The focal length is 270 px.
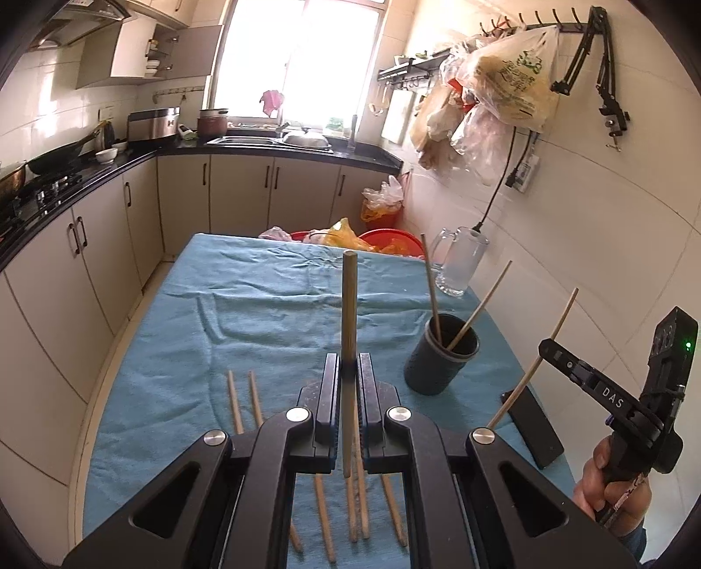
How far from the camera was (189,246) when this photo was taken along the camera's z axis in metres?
0.523

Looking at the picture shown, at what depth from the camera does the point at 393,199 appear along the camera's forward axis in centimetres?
127.3

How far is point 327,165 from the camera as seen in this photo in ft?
4.467

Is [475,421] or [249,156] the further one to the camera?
[249,156]

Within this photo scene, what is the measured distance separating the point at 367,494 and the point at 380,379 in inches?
6.87

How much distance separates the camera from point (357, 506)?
0.224 meters

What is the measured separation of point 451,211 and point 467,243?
46.9 cm

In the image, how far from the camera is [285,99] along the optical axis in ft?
4.635

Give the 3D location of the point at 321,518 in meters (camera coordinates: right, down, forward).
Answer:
(-0.028, 0.237, 0.206)

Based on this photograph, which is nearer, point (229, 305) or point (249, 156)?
point (229, 305)

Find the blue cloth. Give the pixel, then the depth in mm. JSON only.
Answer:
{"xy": [263, 307], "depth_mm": 441}

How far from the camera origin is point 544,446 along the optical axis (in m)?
0.301

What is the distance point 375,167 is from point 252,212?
2.470 feet

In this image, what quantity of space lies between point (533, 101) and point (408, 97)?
3.568 feet

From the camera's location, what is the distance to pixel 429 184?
3.619ft

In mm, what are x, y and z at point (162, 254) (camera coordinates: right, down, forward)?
(-1238, -249, 1476)

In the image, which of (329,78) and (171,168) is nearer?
(171,168)

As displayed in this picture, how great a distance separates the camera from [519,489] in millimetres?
43
